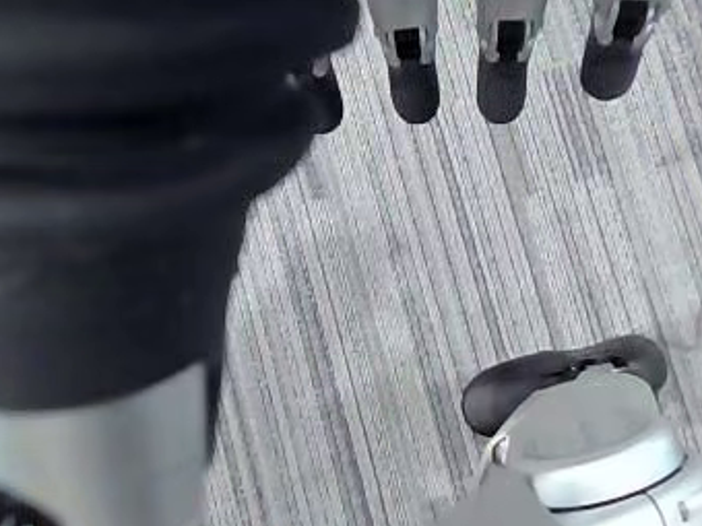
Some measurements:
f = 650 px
What's the spatial distance between the point at (188, 357) and the point at (46, 314) (millimeters)? A rough figure will do.
Roughly 14mm.
Has the point at (579, 240) got more than 840mm of space between it and the camera?
No.
Tell me the distance between the camera and the point at (393, 291). Answer in millimeters. A rough figure will do.
Estimated at 638mm.
In three-dimensional space, how far apart are the point at (201, 42) and the point at (453, 170) (millimeters)? A rough figure will do.
It comes to 596mm.
whether the point at (46, 314) is farther from the viewer than the point at (453, 170)
No.
Is the point at (465, 434) further away from the camera than the point at (188, 357)?
Yes.
So how far away from us is the point at (201, 42) in this picture (millimeters)? A rough figure will do.
The camera is 54mm from the point at (201, 42).
Measure the point at (393, 291) to the point at (579, 240), straight line. Answer in millimeters. A rough figure will do.
Looks like 187mm.
